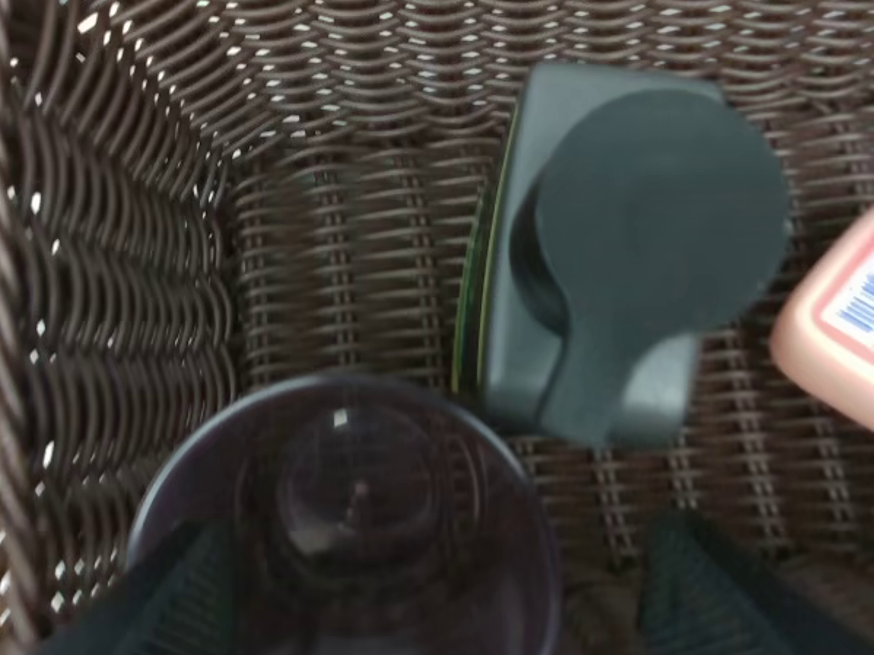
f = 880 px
EE-frame delta to the dark green pump bottle at column 625, row 261: right 2.2 cm; up 4.1 cm; forward 0.1 cm
finger-to-pink bottle at column 838, row 321 gap: 12.5 cm
